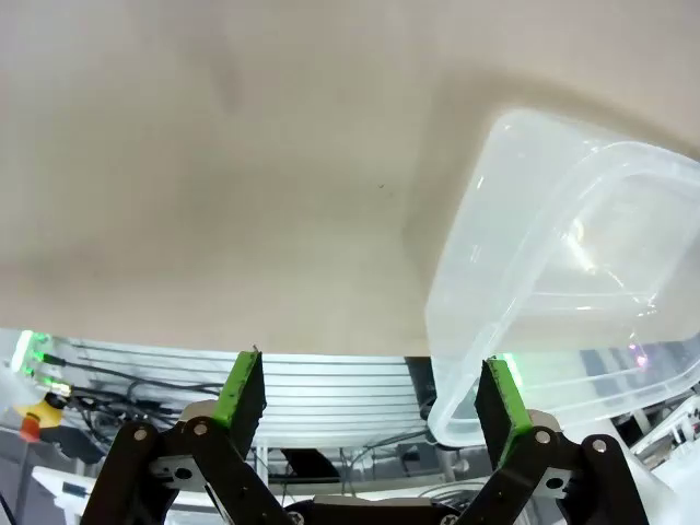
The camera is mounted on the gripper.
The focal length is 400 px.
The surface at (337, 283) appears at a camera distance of 10.3 inches.
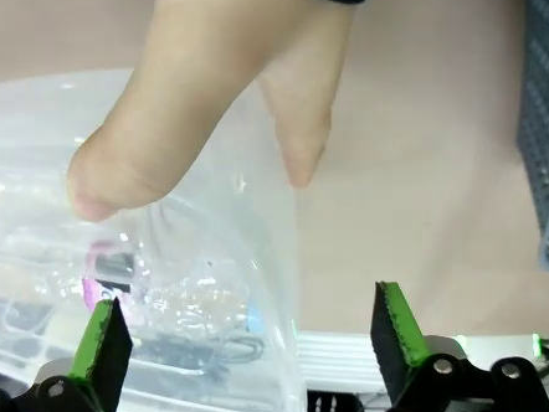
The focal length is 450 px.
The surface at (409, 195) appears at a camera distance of 16.7 inches.
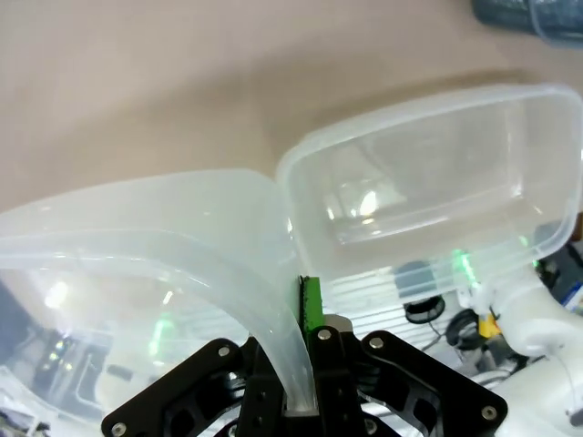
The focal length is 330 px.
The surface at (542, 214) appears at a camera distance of 15.9 inches.
